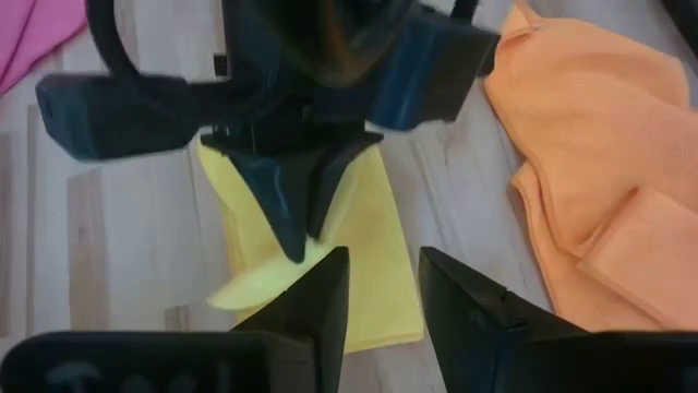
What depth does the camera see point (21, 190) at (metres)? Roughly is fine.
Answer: The depth of point (21, 190) is 0.35 m.
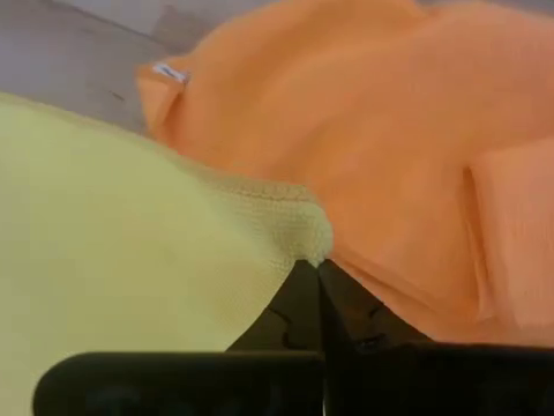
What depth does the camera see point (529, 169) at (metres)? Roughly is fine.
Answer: The depth of point (529, 169) is 0.15 m.
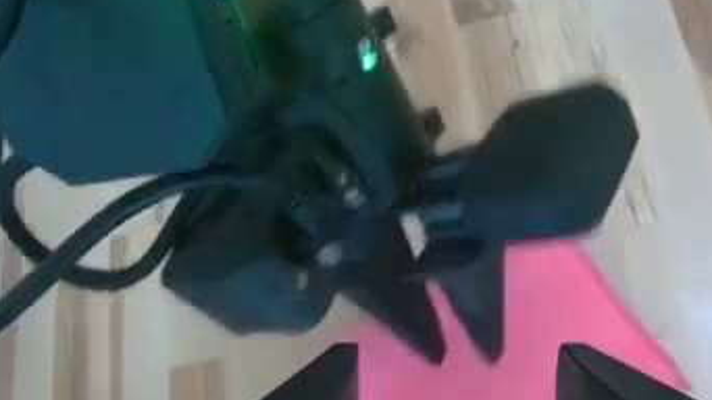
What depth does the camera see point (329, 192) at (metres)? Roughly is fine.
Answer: The depth of point (329, 192) is 0.21 m.
